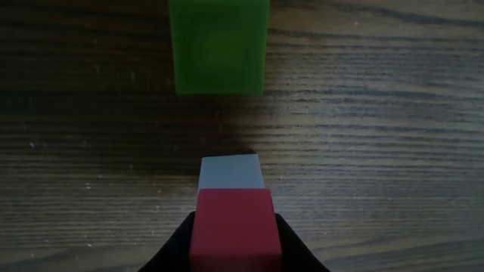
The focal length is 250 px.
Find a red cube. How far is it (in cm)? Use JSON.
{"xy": [236, 244], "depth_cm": 7.0}
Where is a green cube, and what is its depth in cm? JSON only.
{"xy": [219, 26], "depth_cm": 6.5}
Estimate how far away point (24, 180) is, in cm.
11.3
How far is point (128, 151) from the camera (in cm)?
10.9
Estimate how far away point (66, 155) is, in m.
0.108
